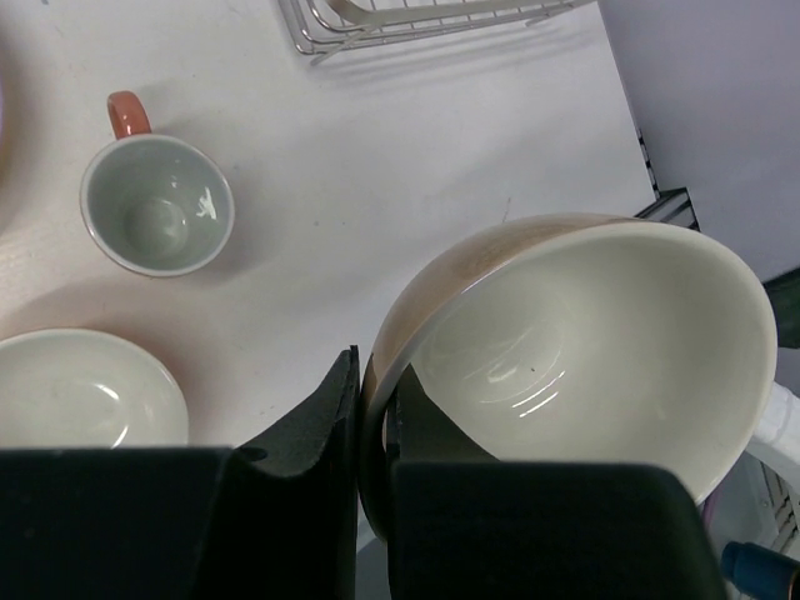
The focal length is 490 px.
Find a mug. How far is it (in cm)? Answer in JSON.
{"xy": [156, 200], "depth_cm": 30.5}
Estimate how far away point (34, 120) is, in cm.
28.0
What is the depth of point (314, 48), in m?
0.36
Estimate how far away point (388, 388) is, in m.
0.10
